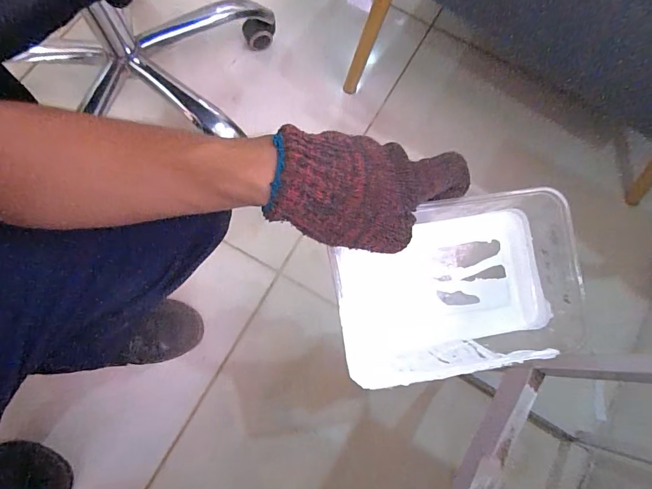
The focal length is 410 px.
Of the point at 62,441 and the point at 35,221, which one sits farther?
the point at 62,441

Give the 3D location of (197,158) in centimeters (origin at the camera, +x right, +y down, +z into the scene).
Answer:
(-7.5, -5.0, 23.7)

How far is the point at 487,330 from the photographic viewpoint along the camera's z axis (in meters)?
0.327

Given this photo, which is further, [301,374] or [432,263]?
[301,374]

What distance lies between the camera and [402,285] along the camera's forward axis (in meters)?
0.322

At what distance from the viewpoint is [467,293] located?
1.083 ft

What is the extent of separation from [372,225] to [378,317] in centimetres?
9.1

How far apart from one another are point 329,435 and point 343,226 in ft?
1.566

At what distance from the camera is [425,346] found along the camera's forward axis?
0.319 metres

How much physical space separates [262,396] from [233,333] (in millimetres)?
109

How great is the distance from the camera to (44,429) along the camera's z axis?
1.953ft

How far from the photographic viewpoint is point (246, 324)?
26.26 inches

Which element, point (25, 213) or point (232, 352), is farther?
point (232, 352)

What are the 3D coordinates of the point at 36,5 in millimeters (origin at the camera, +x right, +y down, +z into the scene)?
(-204, -169, 287)

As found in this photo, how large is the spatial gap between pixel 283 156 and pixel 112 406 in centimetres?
57.6

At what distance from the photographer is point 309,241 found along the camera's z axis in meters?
0.711

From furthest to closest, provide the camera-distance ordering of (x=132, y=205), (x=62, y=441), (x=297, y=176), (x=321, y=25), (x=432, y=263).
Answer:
(x=321, y=25), (x=62, y=441), (x=432, y=263), (x=132, y=205), (x=297, y=176)

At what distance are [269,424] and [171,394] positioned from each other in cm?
16.2

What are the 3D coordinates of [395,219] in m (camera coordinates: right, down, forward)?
(0.043, -0.015, 0.254)

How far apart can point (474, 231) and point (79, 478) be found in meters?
0.653

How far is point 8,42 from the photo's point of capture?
28.8 centimetres

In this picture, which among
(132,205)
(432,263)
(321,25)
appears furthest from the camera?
(321,25)

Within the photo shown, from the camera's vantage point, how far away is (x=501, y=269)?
1.083 feet
